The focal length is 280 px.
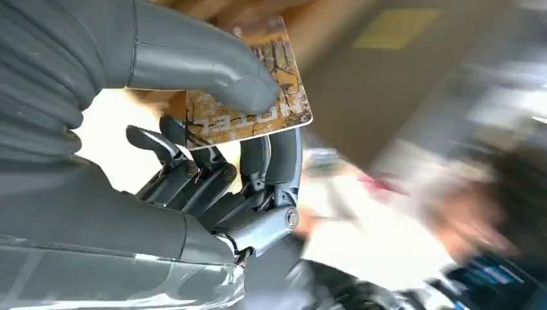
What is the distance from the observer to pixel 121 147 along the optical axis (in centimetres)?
36.5

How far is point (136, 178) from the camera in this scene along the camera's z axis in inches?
15.95
